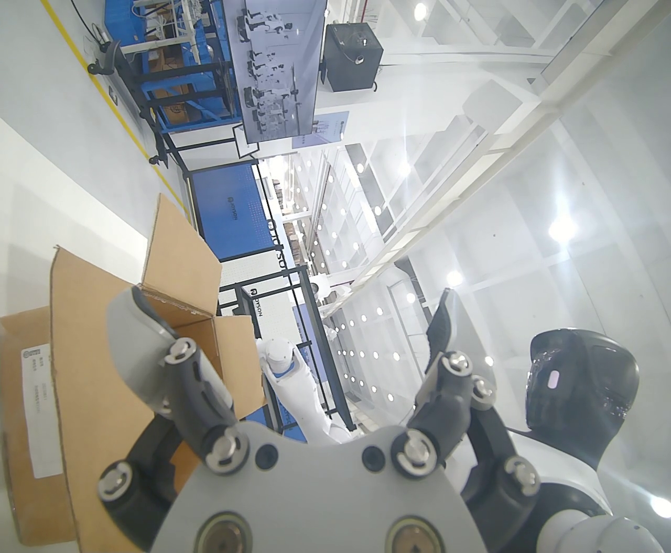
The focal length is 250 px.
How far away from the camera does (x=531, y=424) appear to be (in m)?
0.48

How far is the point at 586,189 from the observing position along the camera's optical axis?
3.34m

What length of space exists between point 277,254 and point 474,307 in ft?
12.07

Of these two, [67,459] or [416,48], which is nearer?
[67,459]

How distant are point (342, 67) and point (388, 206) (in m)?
2.88

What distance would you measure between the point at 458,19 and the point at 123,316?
451.9 centimetres

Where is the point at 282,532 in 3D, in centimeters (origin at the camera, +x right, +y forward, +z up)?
(-0.7, 4.5, -4.7)

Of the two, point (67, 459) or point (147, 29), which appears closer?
point (67, 459)

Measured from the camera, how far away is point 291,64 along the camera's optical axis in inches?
87.51

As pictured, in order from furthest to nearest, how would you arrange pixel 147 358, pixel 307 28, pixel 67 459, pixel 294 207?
pixel 294 207, pixel 307 28, pixel 67 459, pixel 147 358

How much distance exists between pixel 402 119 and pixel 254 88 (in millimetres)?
2320

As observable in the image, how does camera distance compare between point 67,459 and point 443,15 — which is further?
point 443,15

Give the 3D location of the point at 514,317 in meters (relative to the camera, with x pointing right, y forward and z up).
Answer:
(3.243, 4.071, -0.609)

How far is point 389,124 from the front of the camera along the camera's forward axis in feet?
11.99

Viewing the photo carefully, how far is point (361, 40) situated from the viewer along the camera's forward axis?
2.74m

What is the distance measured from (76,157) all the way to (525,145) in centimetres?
542.3

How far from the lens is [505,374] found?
4150 millimetres

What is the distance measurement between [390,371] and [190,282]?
6406 millimetres

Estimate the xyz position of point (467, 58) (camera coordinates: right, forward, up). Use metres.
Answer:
(1.777, 2.817, 2.689)

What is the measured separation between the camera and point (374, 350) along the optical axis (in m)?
6.49

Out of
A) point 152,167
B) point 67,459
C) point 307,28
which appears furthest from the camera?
point 152,167

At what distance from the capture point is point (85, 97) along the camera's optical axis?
1536mm

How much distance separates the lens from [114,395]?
0.601 ft
